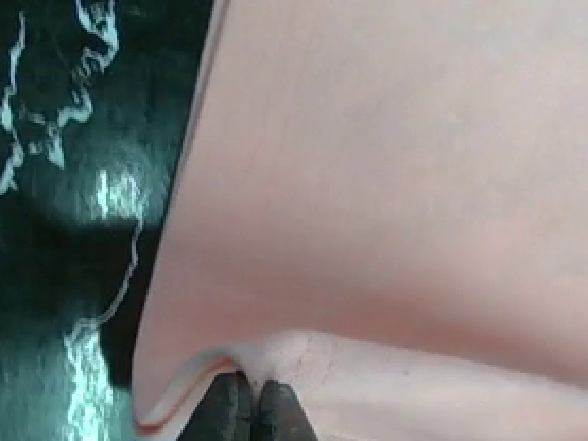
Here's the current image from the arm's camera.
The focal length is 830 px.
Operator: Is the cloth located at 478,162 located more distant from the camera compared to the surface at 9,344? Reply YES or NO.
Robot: YES.
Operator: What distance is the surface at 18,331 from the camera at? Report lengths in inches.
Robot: 7.8 in.
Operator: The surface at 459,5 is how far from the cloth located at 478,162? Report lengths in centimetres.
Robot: 4.3 cm.
